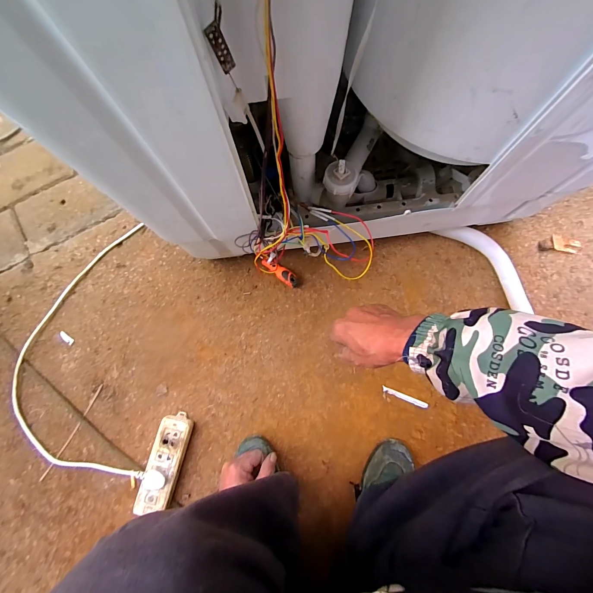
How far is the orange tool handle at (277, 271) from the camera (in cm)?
63.7
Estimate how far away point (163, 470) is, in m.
0.542
